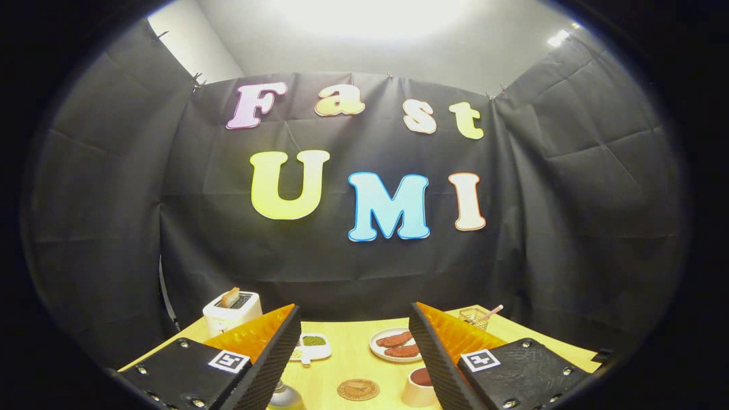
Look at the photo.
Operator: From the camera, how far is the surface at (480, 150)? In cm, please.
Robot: 97.8 cm
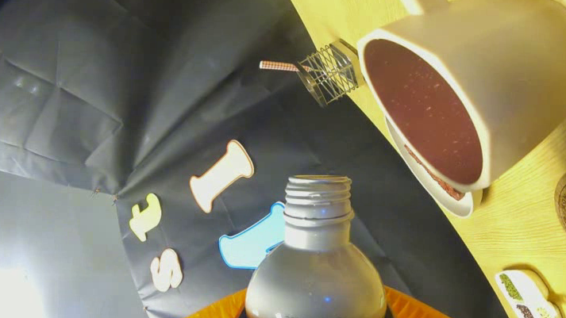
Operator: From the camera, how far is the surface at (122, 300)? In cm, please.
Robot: 88.2 cm
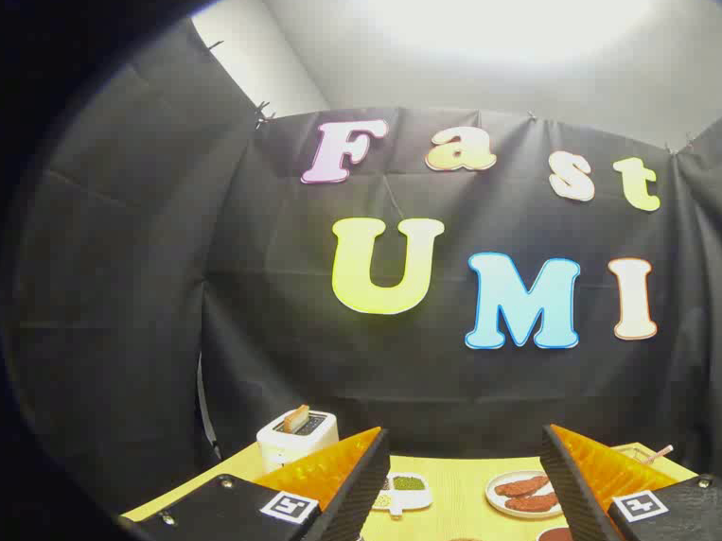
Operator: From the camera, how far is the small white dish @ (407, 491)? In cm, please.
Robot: 46.6 cm
